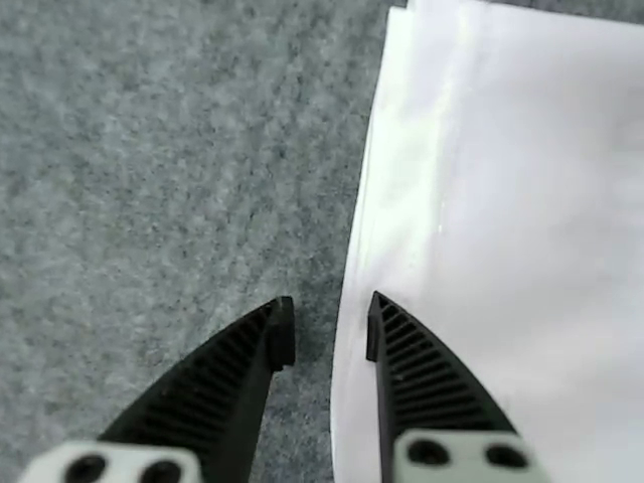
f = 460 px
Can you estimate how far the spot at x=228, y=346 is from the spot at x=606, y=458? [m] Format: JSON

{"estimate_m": 0.116}

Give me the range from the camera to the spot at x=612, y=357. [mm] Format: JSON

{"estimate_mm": 132}

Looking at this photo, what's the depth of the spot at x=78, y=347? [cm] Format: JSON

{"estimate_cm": 14.2}

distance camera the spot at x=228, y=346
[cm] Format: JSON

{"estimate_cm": 10.7}

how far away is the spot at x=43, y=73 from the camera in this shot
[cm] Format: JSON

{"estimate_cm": 13.4}

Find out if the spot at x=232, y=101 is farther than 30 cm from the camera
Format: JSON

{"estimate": false}

